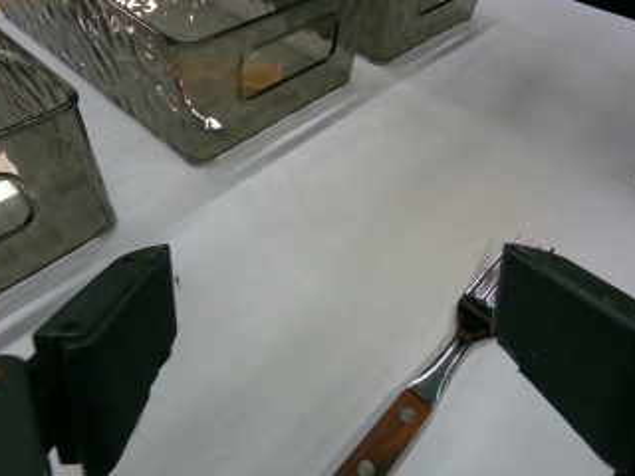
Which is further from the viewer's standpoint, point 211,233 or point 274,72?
point 274,72

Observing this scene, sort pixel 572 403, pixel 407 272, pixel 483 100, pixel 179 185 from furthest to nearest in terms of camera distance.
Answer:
pixel 483 100
pixel 179 185
pixel 407 272
pixel 572 403

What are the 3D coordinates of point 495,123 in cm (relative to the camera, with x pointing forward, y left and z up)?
(31.7, -12.9, 8.3)

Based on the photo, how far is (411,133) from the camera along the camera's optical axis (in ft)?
0.978

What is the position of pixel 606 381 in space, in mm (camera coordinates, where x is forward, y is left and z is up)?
(71, -47, -23)

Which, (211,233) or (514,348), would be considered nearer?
(514,348)

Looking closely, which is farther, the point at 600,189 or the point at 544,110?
the point at 544,110

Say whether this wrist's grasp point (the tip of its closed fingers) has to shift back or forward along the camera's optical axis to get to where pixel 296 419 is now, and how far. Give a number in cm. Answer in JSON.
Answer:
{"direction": "forward", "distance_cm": 5.8}

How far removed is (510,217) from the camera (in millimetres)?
258

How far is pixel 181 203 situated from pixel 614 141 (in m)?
0.307

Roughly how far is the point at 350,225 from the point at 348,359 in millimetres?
79

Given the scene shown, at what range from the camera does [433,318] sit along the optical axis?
209mm

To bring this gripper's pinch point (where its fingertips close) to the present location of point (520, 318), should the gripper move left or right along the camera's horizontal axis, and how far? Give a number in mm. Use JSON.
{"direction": "right", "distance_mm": 36}

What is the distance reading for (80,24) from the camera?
0.251 meters

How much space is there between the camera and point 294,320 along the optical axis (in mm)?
200

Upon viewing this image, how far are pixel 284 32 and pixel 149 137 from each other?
0.105m

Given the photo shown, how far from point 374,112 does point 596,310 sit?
259 mm

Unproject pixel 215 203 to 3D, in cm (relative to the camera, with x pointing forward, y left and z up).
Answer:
(23.9, 5.7, 1.9)

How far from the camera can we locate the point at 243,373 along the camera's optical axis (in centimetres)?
18.1

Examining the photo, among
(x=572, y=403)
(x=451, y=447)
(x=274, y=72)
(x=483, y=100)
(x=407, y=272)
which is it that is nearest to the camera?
(x=572, y=403)

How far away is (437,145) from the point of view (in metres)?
0.293

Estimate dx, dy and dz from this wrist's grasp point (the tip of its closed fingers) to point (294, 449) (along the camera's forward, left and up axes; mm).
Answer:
(51, 14, -74)

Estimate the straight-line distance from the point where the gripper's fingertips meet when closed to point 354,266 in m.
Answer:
0.110

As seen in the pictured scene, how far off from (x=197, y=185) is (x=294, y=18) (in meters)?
0.108

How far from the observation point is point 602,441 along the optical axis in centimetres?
7.2

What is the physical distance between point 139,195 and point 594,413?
22.5cm

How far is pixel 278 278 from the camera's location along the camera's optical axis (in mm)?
213
